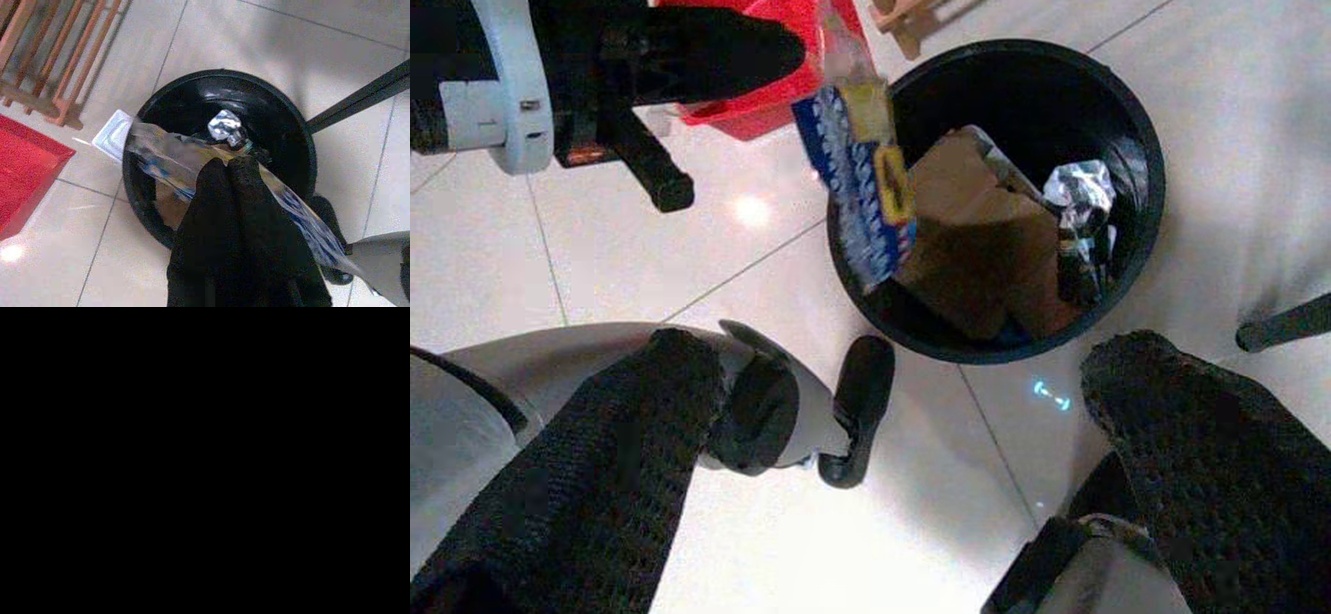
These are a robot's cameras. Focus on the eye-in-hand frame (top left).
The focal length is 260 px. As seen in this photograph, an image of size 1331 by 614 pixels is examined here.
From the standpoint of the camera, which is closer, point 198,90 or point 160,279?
point 198,90

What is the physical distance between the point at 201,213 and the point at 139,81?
1.918 feet

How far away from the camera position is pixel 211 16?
62.3 cm

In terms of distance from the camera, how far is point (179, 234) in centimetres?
6.4

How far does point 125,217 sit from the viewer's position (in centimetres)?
56.2

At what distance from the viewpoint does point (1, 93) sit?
362mm

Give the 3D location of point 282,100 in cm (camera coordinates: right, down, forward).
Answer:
(10.5, -7.4, 36.4)

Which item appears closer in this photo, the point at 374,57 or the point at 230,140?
the point at 230,140

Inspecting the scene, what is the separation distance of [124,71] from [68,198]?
1.020 ft

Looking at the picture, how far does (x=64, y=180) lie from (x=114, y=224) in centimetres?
14.5

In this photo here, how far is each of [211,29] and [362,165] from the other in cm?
47.4

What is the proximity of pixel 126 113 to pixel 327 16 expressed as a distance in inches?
21.08

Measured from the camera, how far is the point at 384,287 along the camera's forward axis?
1.106ft

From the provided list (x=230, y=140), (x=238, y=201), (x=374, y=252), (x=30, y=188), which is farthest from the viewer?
(x=30, y=188)

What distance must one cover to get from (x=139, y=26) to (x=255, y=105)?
0.375m

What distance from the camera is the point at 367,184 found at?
58.6cm

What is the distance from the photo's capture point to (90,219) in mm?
560

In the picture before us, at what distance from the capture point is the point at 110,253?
21.77 inches

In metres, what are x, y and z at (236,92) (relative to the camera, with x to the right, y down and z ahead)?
(0.046, -0.097, 0.415)

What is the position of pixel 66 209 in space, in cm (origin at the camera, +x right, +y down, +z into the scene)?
(-30.4, 12.1, 55.9)

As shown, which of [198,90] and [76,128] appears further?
[76,128]

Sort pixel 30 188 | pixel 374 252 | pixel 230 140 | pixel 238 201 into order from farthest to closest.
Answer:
pixel 30 188, pixel 230 140, pixel 374 252, pixel 238 201

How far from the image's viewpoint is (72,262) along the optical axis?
54.8cm
